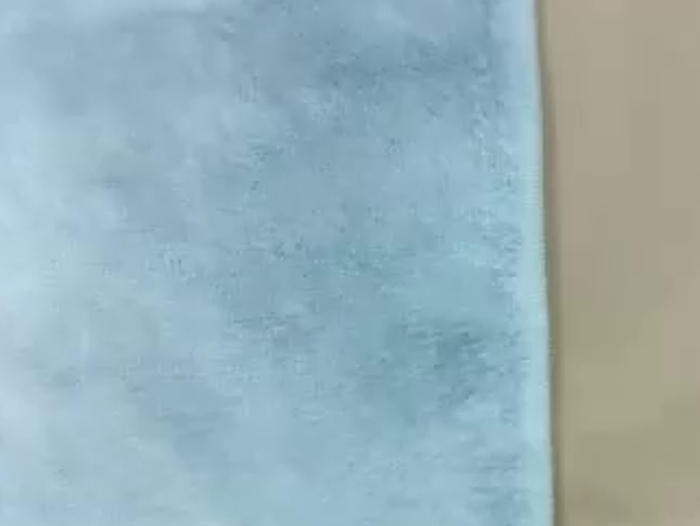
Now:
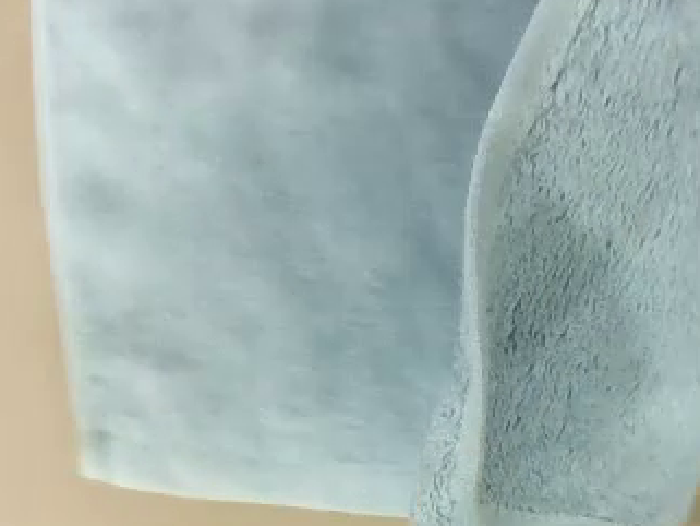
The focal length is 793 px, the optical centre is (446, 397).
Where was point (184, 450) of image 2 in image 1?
out of view
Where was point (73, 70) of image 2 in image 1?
out of view
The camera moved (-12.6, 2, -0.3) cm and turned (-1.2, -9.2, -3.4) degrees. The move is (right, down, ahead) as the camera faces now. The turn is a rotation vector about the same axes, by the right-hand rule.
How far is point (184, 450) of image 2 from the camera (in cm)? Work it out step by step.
In image 1: out of view, so can't triangulate
Estimated depth ≈ 28.0 cm
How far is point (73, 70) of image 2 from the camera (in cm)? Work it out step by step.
In image 1: out of view, so can't triangulate
Estimated depth ≈ 23.9 cm
